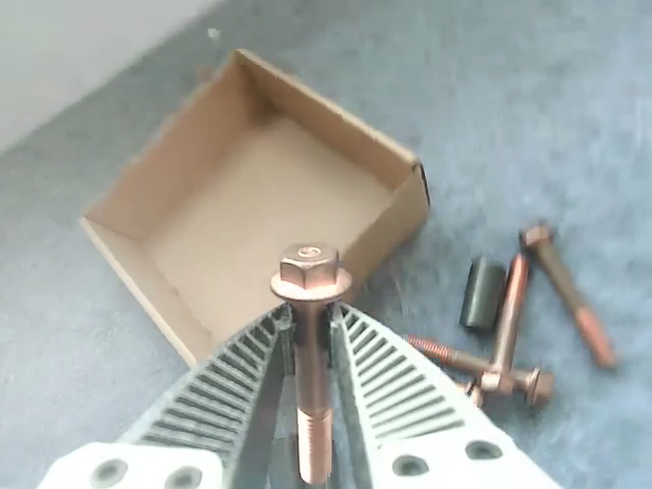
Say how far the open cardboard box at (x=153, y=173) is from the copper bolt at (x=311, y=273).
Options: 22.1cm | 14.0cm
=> 22.1cm
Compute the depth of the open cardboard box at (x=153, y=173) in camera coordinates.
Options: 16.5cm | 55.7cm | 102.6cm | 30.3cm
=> 30.3cm
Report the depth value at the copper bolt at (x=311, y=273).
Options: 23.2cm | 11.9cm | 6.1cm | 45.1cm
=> 11.9cm
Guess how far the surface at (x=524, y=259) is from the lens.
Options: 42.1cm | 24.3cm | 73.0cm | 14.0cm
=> 24.3cm
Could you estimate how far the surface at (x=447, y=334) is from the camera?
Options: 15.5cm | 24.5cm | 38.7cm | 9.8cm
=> 24.5cm
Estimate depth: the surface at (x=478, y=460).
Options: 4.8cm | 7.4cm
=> 7.4cm
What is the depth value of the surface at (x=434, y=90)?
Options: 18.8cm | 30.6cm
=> 30.6cm
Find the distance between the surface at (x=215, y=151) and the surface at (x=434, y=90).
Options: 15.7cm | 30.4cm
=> 15.7cm
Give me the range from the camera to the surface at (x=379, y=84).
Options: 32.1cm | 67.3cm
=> 32.1cm
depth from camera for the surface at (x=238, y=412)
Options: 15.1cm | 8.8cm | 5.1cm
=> 8.8cm
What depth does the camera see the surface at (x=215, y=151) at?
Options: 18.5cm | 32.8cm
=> 32.8cm
